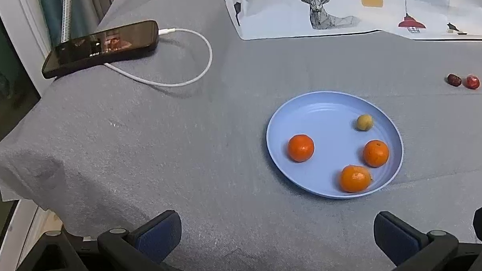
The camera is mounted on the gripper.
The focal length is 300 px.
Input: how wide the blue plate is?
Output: 19.7 centimeters.
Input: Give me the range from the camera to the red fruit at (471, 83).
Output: 52.5 centimeters.
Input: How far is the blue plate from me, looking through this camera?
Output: 46.5 centimeters.
